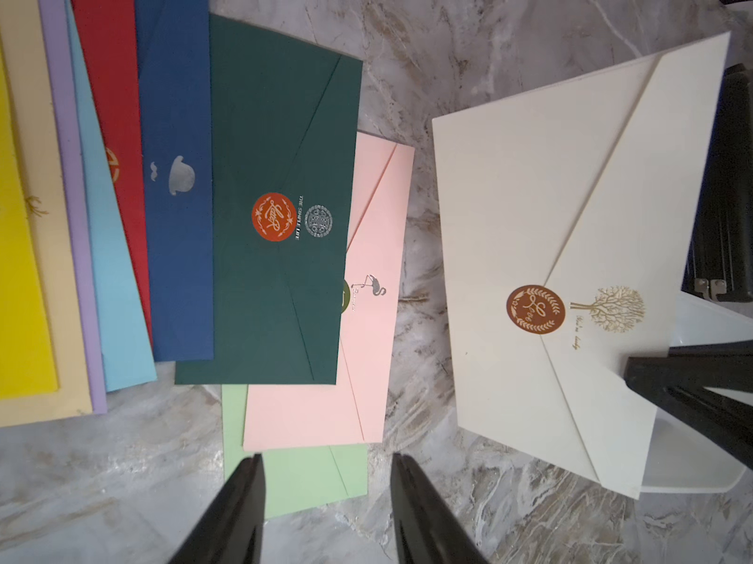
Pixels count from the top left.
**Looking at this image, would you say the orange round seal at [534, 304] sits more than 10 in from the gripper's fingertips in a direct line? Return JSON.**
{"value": false}

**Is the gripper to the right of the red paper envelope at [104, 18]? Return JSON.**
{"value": true}

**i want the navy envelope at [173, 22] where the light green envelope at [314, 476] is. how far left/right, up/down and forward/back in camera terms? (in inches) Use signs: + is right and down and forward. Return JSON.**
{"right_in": 3.3, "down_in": 11.3, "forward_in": 2.0}

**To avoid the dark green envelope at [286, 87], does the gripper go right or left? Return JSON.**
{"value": "right"}

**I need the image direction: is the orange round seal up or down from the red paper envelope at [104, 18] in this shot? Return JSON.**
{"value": "down"}

